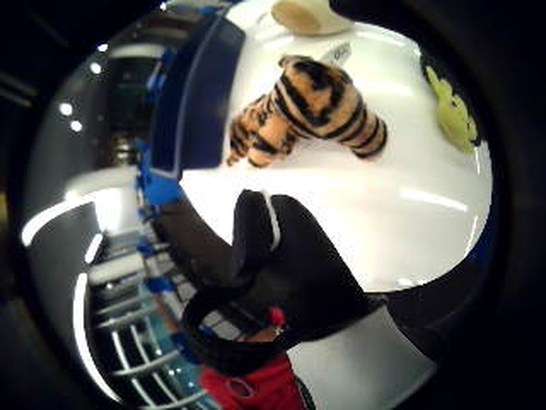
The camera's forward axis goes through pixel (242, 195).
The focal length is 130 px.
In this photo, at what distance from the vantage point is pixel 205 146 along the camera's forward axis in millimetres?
222

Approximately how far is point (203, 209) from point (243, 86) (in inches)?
11.73

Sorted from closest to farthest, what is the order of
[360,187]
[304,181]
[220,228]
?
[360,187] < [304,181] < [220,228]

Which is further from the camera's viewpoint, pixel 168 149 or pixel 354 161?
pixel 168 149

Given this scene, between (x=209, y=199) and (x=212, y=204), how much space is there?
0.054 feet

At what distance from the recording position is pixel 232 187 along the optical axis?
0.259 meters

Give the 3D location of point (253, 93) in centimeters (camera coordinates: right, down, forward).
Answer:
(1.8, -17.9, 19.1)

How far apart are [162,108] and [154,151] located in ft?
0.412

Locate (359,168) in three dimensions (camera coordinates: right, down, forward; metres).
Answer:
(0.137, -0.033, 0.121)

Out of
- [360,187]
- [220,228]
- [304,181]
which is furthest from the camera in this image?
[220,228]

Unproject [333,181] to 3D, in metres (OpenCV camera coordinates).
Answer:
(0.114, -0.018, 0.145)

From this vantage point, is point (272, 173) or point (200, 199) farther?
point (200, 199)

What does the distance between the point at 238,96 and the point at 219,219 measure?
266 mm

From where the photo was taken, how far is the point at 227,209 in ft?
0.920

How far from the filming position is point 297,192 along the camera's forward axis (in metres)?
0.179

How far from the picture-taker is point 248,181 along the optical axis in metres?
0.233

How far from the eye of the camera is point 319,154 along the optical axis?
0.151 metres

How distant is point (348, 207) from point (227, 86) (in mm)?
289

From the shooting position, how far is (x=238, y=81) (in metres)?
0.206

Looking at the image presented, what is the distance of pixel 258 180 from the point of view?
0.715 feet

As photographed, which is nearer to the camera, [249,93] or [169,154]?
[249,93]

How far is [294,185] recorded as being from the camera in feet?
0.592

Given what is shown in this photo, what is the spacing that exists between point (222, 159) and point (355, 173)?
0.745 feet
